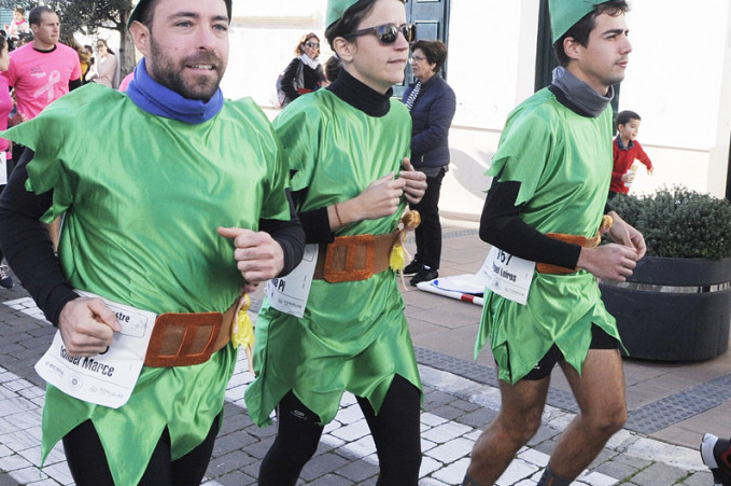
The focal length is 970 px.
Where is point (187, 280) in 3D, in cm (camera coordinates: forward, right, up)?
(233, -42, -9)

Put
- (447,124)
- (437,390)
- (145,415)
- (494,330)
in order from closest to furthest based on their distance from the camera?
(145,415), (494,330), (437,390), (447,124)

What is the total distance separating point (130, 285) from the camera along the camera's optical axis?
2.29m

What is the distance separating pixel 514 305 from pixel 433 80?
4.94m

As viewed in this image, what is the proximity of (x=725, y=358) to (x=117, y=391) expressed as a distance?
4603 millimetres

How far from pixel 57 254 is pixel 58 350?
26cm

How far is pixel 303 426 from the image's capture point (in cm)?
307

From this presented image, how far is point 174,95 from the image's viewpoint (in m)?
2.33

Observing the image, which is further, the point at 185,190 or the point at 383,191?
the point at 383,191

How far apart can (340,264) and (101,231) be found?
89cm

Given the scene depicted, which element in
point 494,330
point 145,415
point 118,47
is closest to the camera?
point 145,415

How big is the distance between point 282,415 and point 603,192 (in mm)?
1330

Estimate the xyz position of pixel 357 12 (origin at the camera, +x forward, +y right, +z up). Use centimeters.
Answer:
(307, -2, 73)

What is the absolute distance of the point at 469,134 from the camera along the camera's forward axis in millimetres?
11281

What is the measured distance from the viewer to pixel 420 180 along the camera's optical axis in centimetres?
306

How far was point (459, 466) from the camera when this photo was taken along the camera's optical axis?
4.28 meters

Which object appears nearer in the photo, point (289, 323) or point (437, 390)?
point (289, 323)

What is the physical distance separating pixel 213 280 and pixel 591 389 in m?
1.43

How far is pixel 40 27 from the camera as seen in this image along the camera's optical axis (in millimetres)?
8066

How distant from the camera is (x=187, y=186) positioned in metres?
2.31

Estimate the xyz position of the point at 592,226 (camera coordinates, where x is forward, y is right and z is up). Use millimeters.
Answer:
(3341, 785, 56)

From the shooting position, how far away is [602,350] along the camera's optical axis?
321cm

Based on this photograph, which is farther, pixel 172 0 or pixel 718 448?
pixel 718 448
